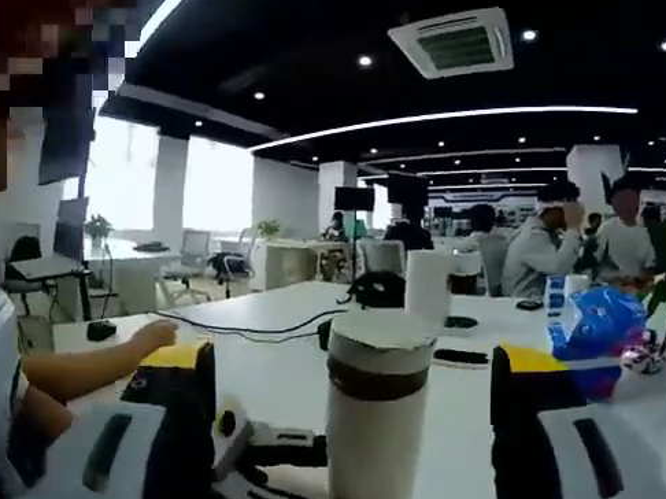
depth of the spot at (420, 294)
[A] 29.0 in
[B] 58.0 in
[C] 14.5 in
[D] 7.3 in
A
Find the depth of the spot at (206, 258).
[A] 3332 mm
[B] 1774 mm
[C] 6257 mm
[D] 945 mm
A
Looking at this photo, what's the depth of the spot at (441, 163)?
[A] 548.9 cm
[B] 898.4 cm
A
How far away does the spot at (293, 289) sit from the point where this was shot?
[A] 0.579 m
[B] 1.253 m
B
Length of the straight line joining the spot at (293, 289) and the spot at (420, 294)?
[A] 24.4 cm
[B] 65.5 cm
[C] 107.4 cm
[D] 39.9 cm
B
